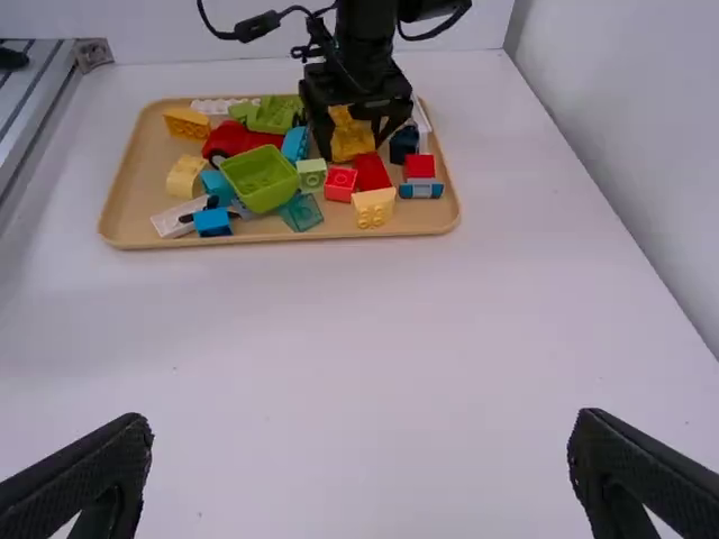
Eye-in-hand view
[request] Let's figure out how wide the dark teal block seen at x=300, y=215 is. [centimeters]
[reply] about 4.0 centimeters
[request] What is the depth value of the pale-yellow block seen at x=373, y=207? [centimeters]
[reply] about 45.0 centimeters
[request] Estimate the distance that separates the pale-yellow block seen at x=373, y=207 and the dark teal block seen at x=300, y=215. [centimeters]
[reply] about 7.8 centimeters
